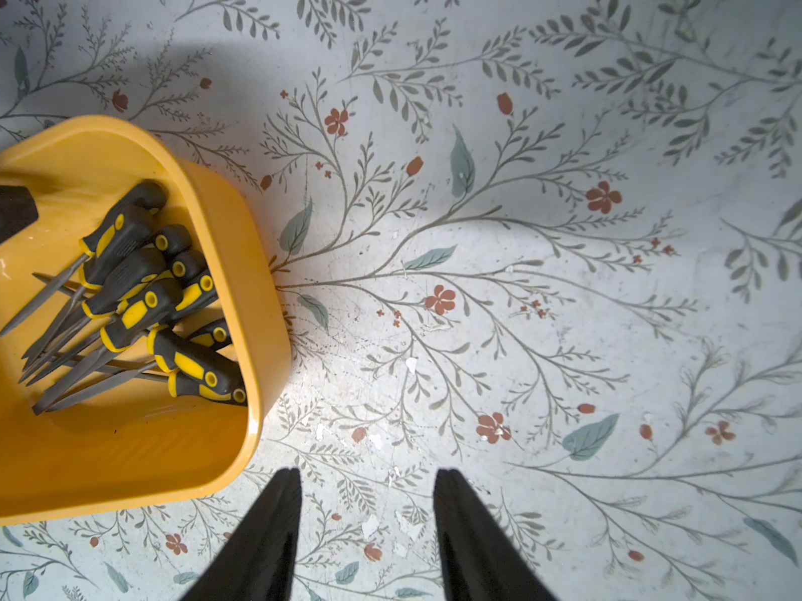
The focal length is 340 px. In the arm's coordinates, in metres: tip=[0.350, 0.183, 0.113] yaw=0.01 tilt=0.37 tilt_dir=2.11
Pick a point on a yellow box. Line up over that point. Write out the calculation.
Yellow box: pixel (140, 447)
Spot straight below the gripper: (407, 359)
Error right in the picture ≈ -0.164 m
Error up in the picture ≈ -0.057 m
Picture right, in the arm's axes = (cos(yaw), sin(yaw)) = (cos(0.01), sin(0.01)) = (1.000, 0.010)
Picture up, in the arm's axes = (-sin(yaw), cos(yaw)) = (-0.010, 1.000)
Move = error right × picture right + error up × picture up = -0.164 × (1.000, 0.010) + (-0.057) × (-0.010, 1.000) = (-0.163, -0.059) m
Goal = tip + move = (0.350, 0.183) + (-0.163, -0.059) = (0.187, 0.124) m
Distance to move = √((-0.163)² + (-0.059)²) = 0.173 m
Lined up before the move (within 0.02 m)? 0.173 ≥ 0.02, so no
